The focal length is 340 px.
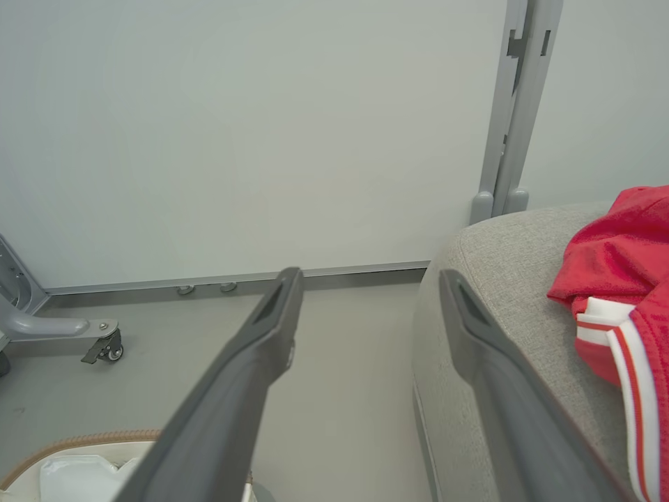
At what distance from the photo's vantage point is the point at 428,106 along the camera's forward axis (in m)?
0.544

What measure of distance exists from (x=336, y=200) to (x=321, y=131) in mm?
129

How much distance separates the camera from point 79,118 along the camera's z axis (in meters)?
0.562

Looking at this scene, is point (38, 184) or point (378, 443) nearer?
point (378, 443)

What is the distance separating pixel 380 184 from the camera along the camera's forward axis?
0.624 m

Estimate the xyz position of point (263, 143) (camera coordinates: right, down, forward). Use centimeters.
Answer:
(-11.9, -17.9, 58.4)

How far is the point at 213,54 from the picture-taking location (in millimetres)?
506

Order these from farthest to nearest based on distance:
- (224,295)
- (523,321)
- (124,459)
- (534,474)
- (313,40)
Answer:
(224,295) > (313,40) > (124,459) > (523,321) > (534,474)

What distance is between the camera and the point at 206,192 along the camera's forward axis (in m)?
0.639

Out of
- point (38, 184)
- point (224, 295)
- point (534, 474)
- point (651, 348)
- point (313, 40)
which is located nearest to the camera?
point (534, 474)

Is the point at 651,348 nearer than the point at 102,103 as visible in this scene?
Yes

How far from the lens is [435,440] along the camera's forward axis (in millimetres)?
342

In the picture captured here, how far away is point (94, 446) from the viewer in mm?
414

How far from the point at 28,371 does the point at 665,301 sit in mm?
970

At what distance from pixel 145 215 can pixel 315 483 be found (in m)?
0.544

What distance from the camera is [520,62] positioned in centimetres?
50.6

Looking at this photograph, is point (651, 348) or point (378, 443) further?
point (378, 443)

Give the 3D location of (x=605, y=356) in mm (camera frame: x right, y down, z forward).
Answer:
(151, 59, 178)

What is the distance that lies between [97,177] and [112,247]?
0.156 metres

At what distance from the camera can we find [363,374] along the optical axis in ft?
1.990

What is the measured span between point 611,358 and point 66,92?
0.735m

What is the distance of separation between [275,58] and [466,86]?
0.297 metres

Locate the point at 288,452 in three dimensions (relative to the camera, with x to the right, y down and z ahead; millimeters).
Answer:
(-68, 303, 518)
